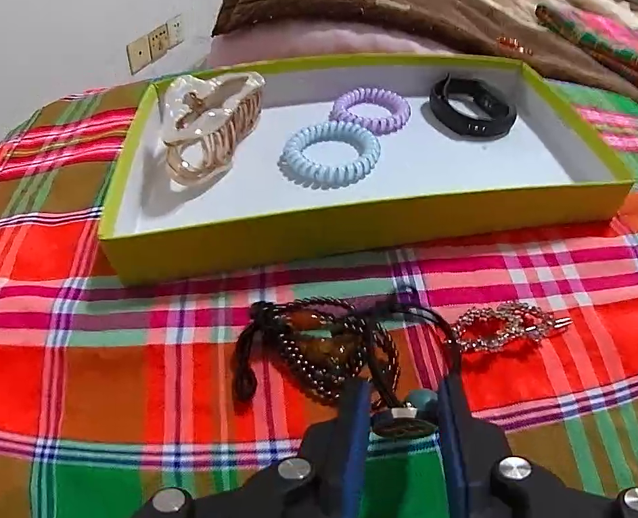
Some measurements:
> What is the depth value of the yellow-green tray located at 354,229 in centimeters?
18.0
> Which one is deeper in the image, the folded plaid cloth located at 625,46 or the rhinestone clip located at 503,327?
folded plaid cloth
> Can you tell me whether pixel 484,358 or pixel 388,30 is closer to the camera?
pixel 484,358
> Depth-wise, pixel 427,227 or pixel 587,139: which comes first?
pixel 427,227
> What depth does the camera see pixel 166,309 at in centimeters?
17.6
